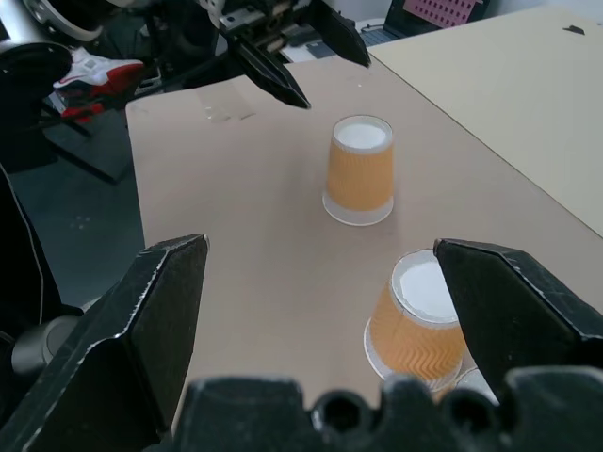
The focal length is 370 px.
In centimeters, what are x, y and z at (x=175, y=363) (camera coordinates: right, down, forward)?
(-2.4, 2.7, 7.2)

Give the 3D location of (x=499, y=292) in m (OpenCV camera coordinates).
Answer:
(0.040, 0.013, 0.074)

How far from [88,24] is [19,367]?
0.320 meters

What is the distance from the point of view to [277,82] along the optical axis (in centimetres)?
26.8

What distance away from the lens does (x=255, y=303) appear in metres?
0.311

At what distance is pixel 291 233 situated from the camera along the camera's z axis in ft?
1.197

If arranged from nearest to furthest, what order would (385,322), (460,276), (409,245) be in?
(460,276) < (385,322) < (409,245)

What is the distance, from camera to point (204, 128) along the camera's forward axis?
1.612 ft

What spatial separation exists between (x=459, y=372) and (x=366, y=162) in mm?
174

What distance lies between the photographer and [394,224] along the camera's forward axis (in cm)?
36.8

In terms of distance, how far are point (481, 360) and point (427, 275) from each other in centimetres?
15.1

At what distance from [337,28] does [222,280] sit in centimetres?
22.6

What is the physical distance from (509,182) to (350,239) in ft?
0.643

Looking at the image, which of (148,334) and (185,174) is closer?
(148,334)

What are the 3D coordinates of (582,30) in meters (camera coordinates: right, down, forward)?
(0.519, -0.355, 0.672)

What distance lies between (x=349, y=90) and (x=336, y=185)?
267mm

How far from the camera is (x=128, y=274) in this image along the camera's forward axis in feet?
0.226

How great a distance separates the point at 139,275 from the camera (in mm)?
68

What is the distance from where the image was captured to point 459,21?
865mm

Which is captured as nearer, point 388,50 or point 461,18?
point 388,50

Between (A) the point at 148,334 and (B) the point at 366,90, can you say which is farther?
(B) the point at 366,90

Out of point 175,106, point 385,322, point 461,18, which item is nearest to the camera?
point 385,322

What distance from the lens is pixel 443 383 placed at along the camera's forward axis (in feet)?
0.821
